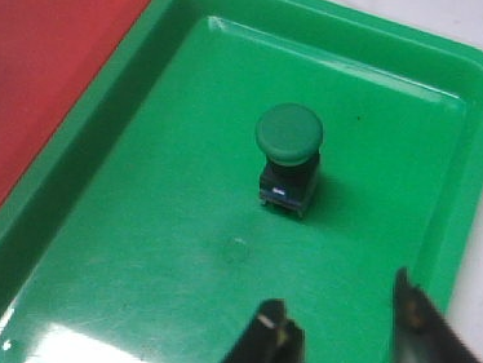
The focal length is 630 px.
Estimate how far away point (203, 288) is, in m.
0.38
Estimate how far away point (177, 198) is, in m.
0.41
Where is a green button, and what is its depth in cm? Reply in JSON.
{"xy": [289, 129], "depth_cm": 35.1}
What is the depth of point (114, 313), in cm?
36.8
